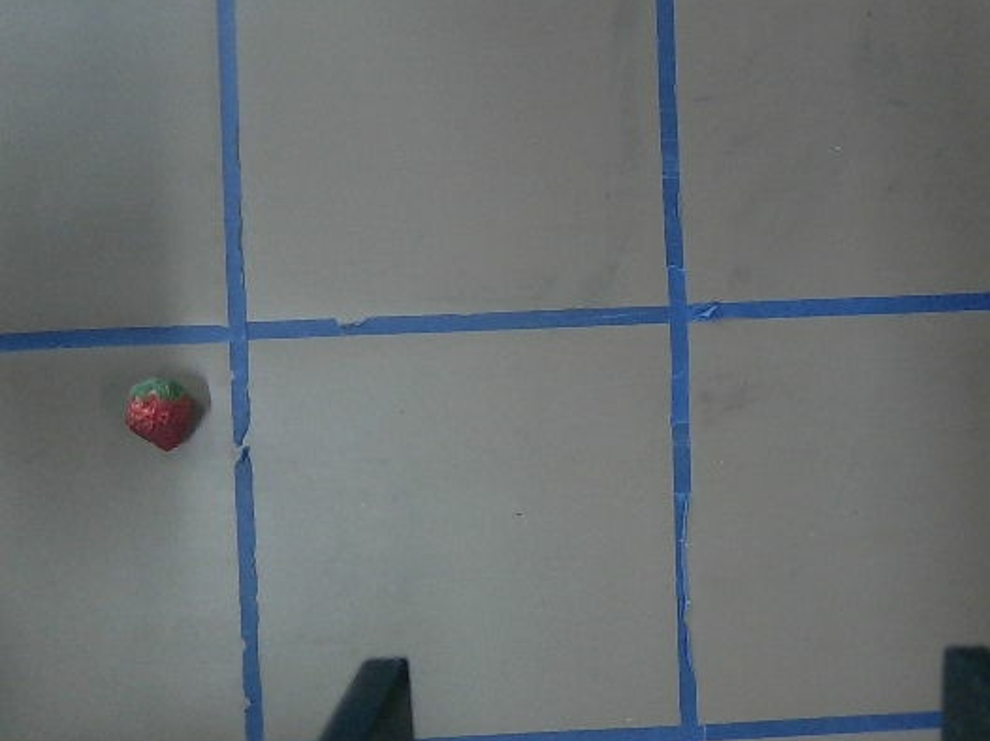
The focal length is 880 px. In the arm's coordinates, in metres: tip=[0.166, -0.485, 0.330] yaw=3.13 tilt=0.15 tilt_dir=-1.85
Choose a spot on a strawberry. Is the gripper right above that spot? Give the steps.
Strawberry: at (160, 410)
Where the gripper would land: (611, 487)
Error right in the image ~ -0.235 m
Error up in the image ~ 0.049 m
Image right, in the arm's axes = (cos(yaw), sin(yaw)) = (cos(3.13), sin(3.13)) = (-1.000, 0.012)
Image up, in the arm's axes = (-sin(yaw), cos(yaw)) = (-0.012, -1.000)
Move = error right * image right + error up * image up = -0.235 * (-1.000, 0.012) + 0.049 * (-0.012, -1.000) = (0.234, -0.052) m
New position = tip + move = (0.166, -0.485) + (0.234, -0.052) = (0.400, -0.537) m
Length of the move = sqrt(0.234**2 + (-0.052)**2) = 0.240 m
Lined up (within 0.02 m)? 0.240 >= 0.02, so no
